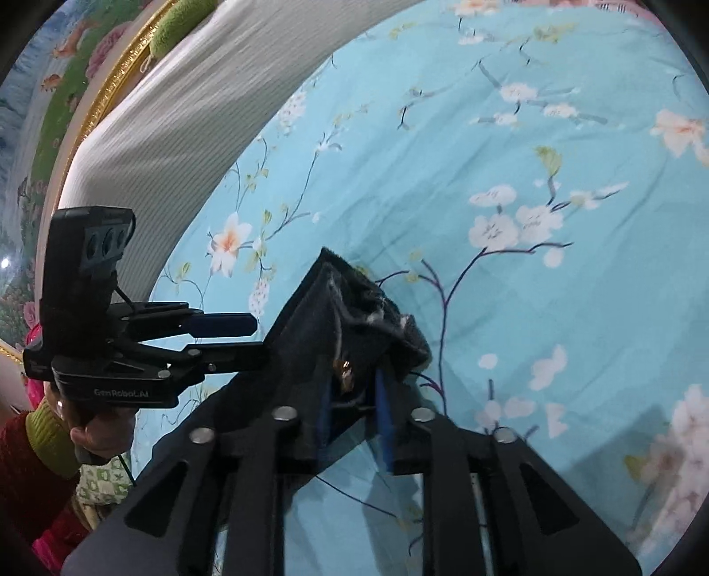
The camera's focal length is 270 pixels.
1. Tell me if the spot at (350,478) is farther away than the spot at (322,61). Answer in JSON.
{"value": false}
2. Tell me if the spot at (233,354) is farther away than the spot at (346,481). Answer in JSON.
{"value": true}
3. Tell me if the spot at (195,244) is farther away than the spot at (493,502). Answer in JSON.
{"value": true}
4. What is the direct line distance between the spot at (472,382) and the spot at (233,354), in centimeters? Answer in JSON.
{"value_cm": 14.0}
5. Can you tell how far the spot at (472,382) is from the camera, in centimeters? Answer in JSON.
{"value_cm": 10.0}
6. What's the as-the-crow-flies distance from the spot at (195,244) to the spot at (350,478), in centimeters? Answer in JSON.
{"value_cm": 44.7}
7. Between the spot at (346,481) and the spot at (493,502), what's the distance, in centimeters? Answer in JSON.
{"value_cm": 9.0}
